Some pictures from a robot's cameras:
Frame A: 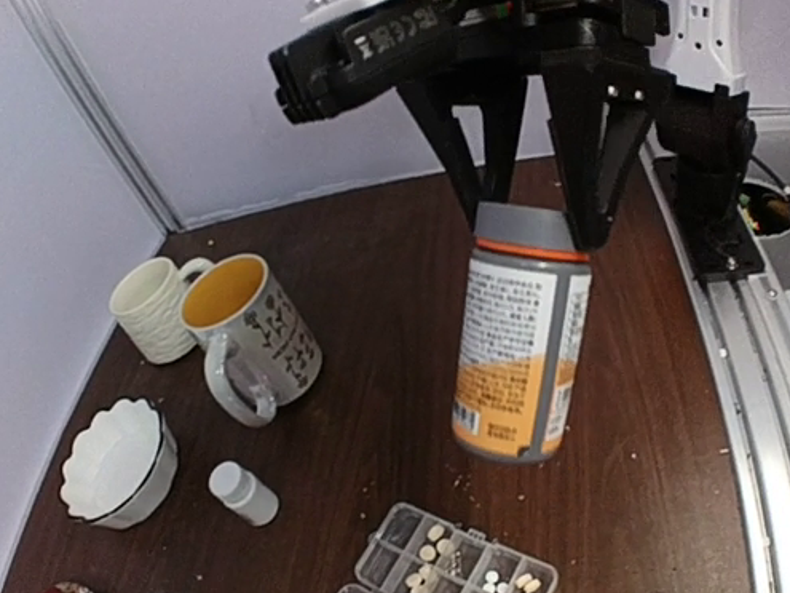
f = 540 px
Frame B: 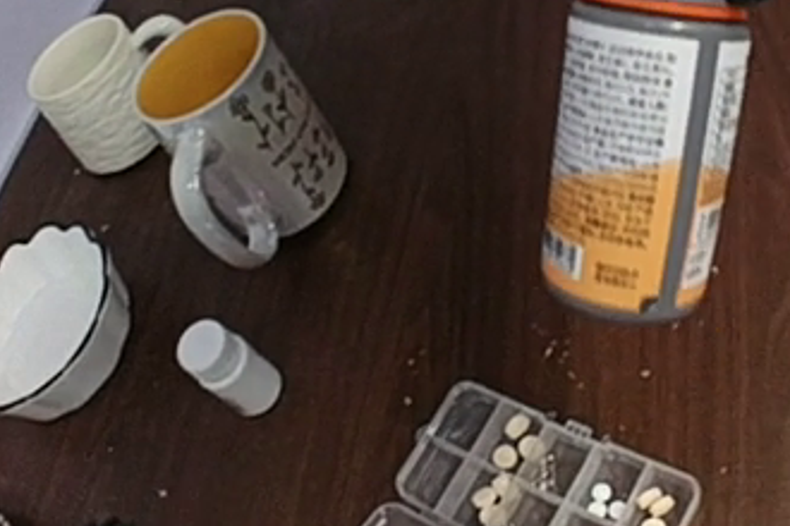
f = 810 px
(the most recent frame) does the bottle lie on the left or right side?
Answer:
right
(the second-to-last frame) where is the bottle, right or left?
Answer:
right
